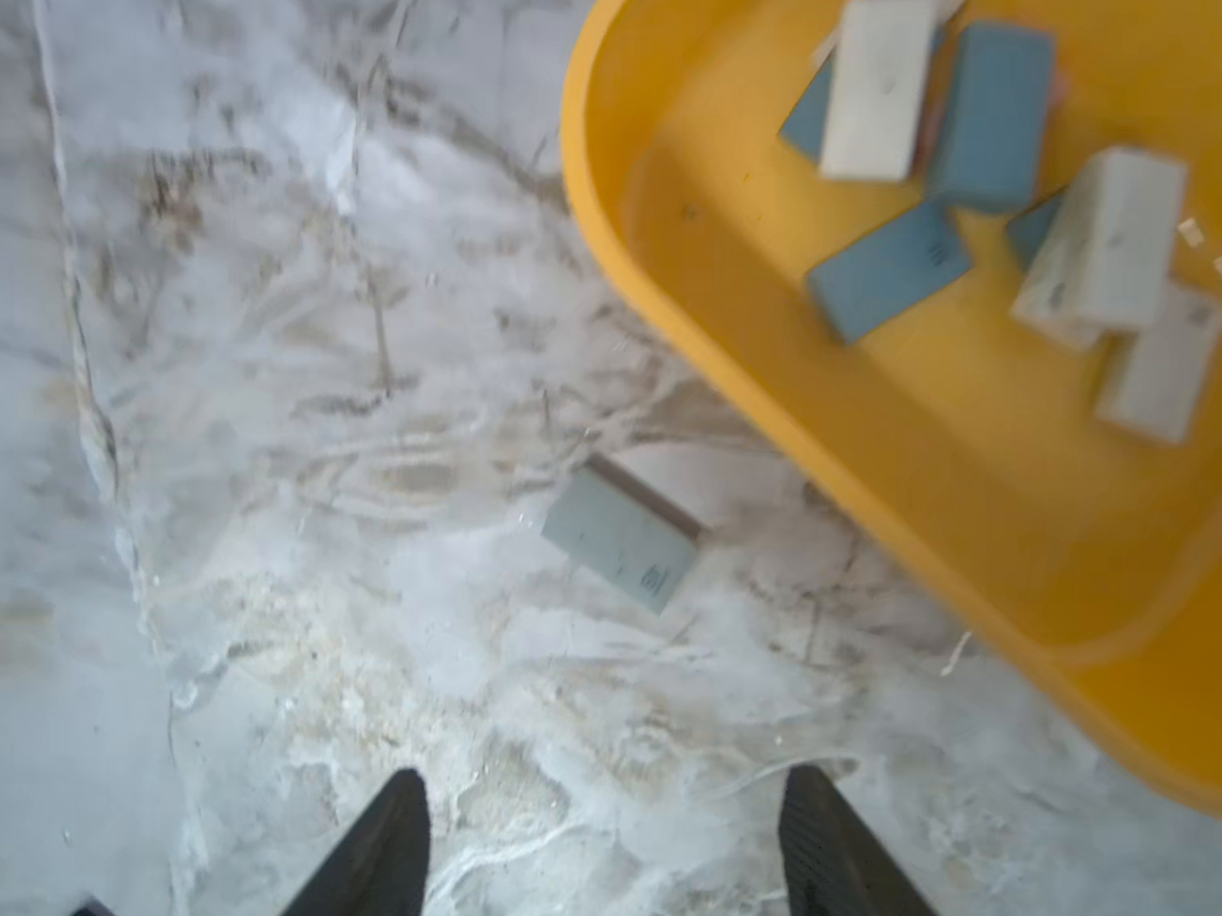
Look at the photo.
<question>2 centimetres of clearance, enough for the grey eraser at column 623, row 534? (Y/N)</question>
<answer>N</answer>
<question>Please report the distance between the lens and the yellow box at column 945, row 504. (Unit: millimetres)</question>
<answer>Roughly 204 millimetres.</answer>
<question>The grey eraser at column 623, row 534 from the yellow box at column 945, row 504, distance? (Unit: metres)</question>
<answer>roughly 0.103 metres</answer>
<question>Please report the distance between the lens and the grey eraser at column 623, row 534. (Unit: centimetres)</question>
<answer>The camera is 19.6 centimetres from the grey eraser at column 623, row 534.</answer>
